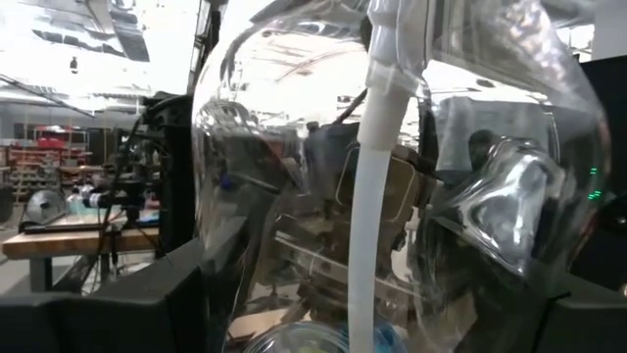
From where this photo was taken, how far away is the surface at x=44, y=177?
Answer:
The surface at x=44, y=177 sits about 4.56 m away.
From this vantage point, how far off is the surface at x=554, y=317?
Answer:
0.06 m or so.
How far off is the surface at x=19, y=234 from the surface at x=145, y=210?
Answer:
I get 0.46 m.
Quick one: depth of the surface at x=19, y=234?
Answer:
It's roughly 1.27 m from the lens.
Which is closest to the camera between the surface at x=517, y=324 and the surface at x=145, y=210?
Answer:
I'd say the surface at x=517, y=324.
Depth reading at the surface at x=40, y=285?
Answer:
It's roughly 1.30 m from the lens.
